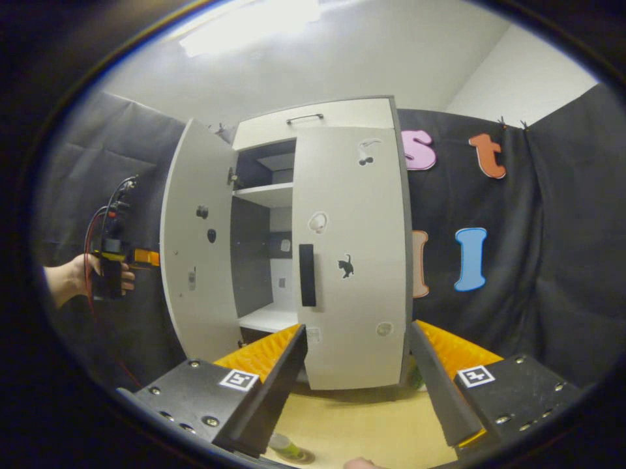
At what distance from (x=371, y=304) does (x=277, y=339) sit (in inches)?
15.50

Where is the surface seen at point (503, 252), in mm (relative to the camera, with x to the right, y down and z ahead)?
(833, 88, 642)

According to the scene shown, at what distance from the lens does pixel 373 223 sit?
0.474m

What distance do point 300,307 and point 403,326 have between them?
0.267 metres

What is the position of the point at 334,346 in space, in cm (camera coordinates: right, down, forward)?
(4.3, 33.8, 48.5)

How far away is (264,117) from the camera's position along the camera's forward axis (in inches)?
23.39

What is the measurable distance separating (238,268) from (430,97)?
2.591 meters

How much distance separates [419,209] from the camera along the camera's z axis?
76.6 centimetres

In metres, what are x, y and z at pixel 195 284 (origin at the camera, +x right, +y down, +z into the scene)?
(-0.290, 0.132, 0.439)

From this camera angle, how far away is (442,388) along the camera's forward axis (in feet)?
0.187

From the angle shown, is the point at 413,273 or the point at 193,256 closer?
the point at 193,256

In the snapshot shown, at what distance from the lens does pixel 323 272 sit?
0.503m

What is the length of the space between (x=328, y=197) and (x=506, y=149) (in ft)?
3.316

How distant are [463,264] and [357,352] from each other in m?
0.613

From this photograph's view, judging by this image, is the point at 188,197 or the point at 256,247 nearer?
the point at 188,197

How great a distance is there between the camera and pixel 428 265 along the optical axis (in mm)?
748

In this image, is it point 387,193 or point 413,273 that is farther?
point 413,273

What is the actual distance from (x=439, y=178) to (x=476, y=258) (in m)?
0.428

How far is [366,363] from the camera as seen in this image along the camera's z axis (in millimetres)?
457

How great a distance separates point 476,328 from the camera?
65.3 cm

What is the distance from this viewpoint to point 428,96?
1.591 meters
